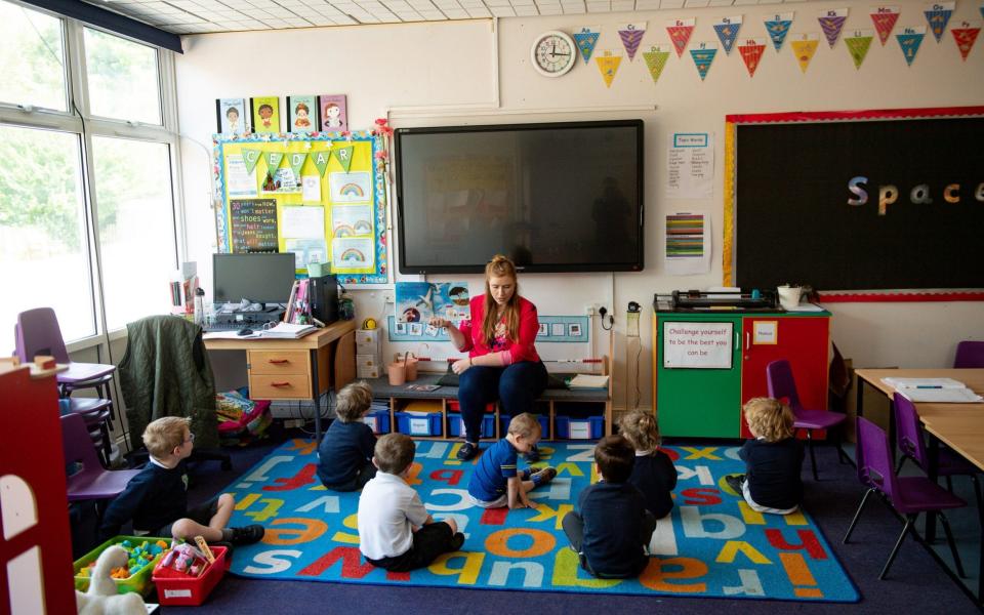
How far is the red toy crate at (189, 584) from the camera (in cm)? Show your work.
Opposite edges: (153, 584), (230, 559)
Physical span ≈ 31.3 cm
Span in pixels = sqrt((230 - 153)^2 + (584 - 559)^2) = 81 px
Focal length ≈ 750 px
Depth = focal length * physical span / span in pixels = 750 * 31.3 / 81 = 289.8 cm
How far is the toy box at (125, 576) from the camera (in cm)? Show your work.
Opposite edges: (76, 588), (169, 539)
Physical span ≈ 40.7 cm
Span in pixels = sqrt((169 - 76)^2 + (588 - 539)^2) = 105 px
Depth = focal length * physical span / span in pixels = 750 * 40.7 / 105 = 290.7 cm
